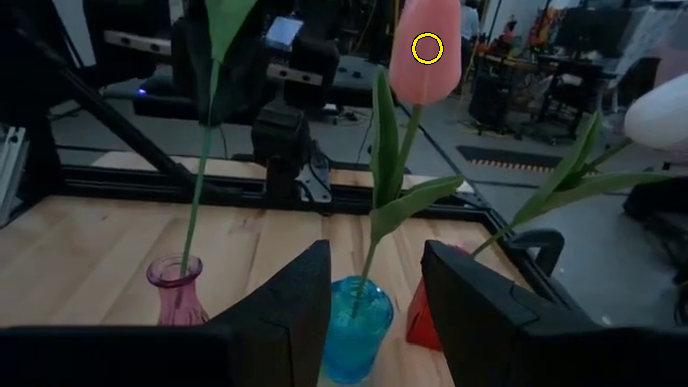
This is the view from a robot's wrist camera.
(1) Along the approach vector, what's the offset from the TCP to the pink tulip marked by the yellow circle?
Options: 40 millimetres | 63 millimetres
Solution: 40 millimetres
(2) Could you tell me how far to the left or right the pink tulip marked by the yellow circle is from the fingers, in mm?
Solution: 18 millimetres right
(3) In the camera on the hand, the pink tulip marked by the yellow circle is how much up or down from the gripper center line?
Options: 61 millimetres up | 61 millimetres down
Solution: 61 millimetres up
